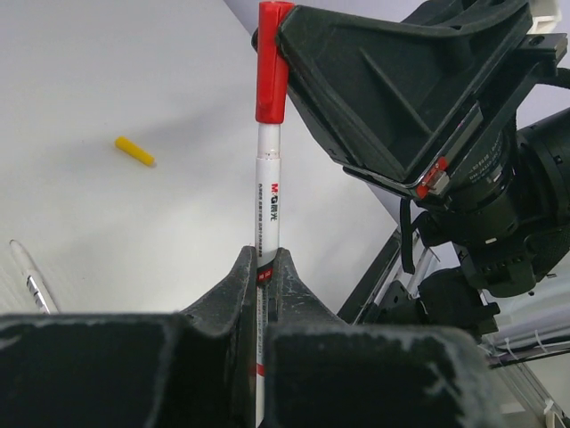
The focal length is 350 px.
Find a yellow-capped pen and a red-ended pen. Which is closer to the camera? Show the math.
Yellow-capped pen: at (123, 143), depth: about 36.4 cm
Red-ended pen: at (272, 67), depth: about 12.2 cm
Depths: 12.2 < 36.4
Answer: red-ended pen
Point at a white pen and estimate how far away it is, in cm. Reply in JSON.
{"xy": [46, 305], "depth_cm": 24.8}
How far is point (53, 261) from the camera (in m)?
0.272
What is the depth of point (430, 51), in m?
0.146
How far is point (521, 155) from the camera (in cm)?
21.4
